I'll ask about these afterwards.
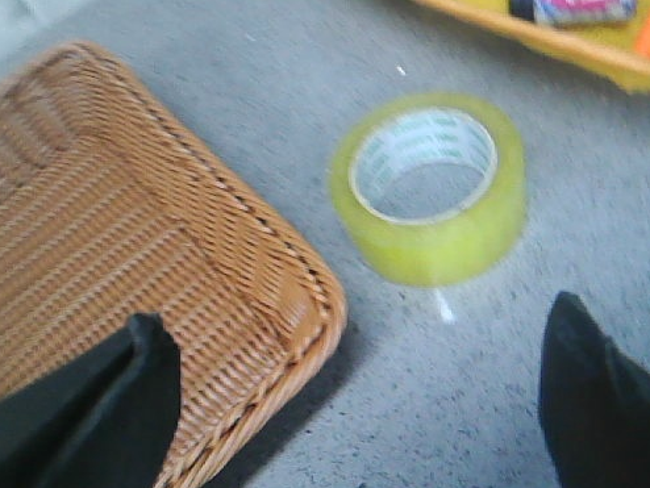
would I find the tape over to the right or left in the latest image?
right

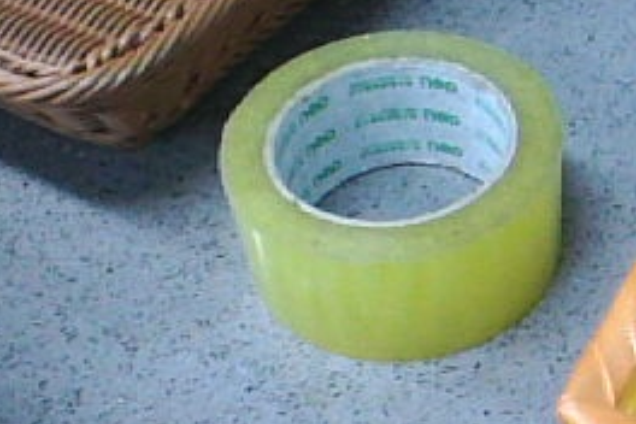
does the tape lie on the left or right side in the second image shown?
right

